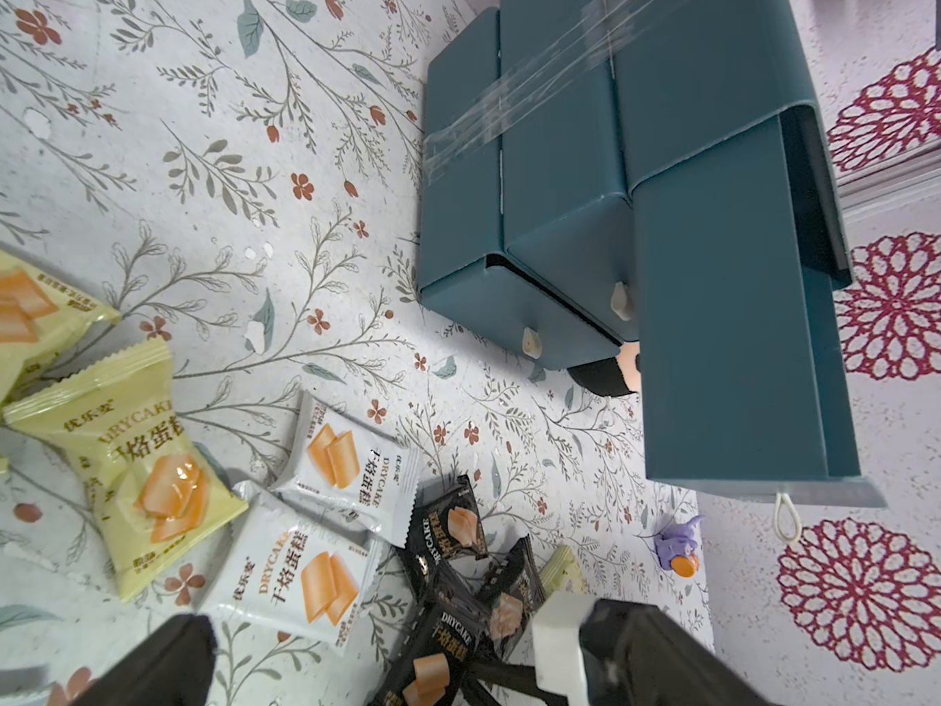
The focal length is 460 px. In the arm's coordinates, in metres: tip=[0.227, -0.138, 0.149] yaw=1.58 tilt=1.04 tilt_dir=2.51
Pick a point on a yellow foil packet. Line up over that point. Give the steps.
Yellow foil packet: at (159, 498)
Spot straight below the gripper: (186, 582)
Offset right in the image ≈ -0.023 m
Offset up in the image ≈ 0.030 m
Image right, in the arm's axes = (cos(yaw), sin(yaw)) = (cos(1.58), sin(1.58)) = (-0.009, 1.000)
Image up, in the arm's axes = (-sin(yaw), cos(yaw)) = (-1.000, -0.009)
Move = offset right × image right + offset up × image up = -0.023 × (-0.009, 1.000) + 0.030 × (-1.000, -0.009) = (-0.030, -0.023) m
Goal = tip + move = (0.227, -0.138) + (-0.030, -0.023) = (0.197, -0.161) m
Distance to move = √((-0.030)² + (-0.023)²) = 0.038 m
Lined up before the move (within 0.02 m)? 0.038 ≥ 0.02, so no
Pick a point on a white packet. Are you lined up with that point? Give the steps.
White packet: at (295, 576)
Spot straight below the gripper: (186, 582)
Offset right in the image ≈ 0.042 m
Offset up in the image ≈ 0.001 m
Image right, in the arm's axes = (cos(yaw), sin(yaw)) = (cos(1.58), sin(1.58)) = (-0.009, 1.000)
Image up, in the arm's axes = (-sin(yaw), cos(yaw)) = (-1.000, -0.009)
Move = offset right × image right + offset up × image up = 0.042 × (-0.009, 1.000) + 0.001 × (-1.000, -0.009) = (-0.001, 0.042) m
Goal = tip + move = (0.227, -0.138) + (-0.001, 0.042) = (0.226, -0.096) m
Distance to move = √((-0.001)² + 0.042²) = 0.042 m
Lined up (within 0.02 m)? 0.042 ≥ 0.02, so no
